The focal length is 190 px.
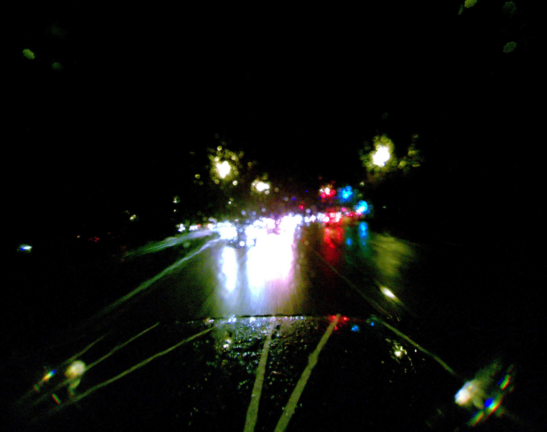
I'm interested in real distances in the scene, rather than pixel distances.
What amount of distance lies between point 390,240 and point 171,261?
10.7m

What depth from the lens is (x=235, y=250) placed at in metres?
10.8

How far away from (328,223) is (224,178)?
15229mm

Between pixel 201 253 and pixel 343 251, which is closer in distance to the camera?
pixel 343 251

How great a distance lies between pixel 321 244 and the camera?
10.5m

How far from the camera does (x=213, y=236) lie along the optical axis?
17.7 m

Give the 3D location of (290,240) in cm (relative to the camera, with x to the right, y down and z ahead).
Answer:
(108, 147, 1270)

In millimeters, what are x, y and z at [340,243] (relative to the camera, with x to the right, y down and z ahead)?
(3629, 1387, 10635)

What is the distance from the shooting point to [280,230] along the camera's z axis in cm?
1978

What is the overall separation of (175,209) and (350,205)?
43.3m

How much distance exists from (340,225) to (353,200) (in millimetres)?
16933

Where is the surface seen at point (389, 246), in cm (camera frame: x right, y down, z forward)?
(539, 135, 903)

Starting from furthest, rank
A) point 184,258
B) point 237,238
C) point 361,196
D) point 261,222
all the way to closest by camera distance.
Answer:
point 361,196 → point 261,222 → point 237,238 → point 184,258

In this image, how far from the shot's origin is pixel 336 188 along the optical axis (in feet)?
130

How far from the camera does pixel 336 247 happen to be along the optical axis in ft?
31.1

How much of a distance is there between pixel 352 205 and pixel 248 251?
3416 cm

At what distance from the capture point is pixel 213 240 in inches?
534

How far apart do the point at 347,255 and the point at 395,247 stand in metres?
2.97

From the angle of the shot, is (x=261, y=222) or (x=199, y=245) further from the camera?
(x=261, y=222)

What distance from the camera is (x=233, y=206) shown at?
7835cm

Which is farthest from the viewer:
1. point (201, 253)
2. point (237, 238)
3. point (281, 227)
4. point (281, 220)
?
point (281, 220)

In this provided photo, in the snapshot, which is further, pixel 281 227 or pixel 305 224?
pixel 305 224

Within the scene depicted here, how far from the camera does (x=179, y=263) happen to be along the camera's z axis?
22.9 feet
